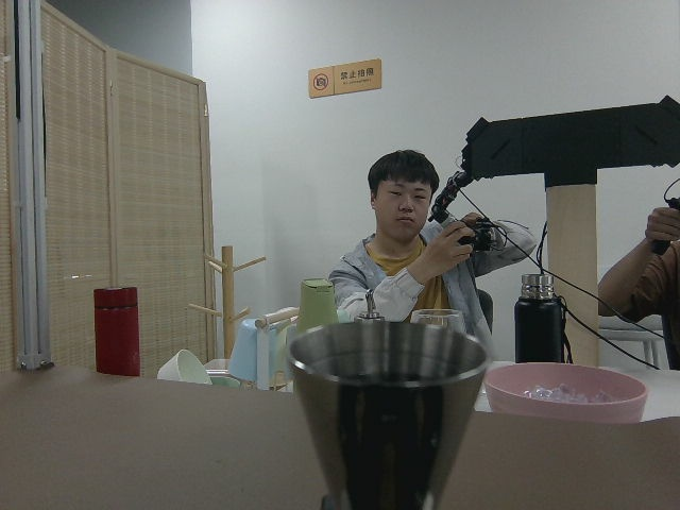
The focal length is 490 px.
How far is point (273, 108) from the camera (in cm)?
270.8
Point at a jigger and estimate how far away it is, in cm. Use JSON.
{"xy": [386, 390], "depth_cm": 14.4}
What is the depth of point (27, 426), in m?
0.502
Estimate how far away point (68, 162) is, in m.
1.383
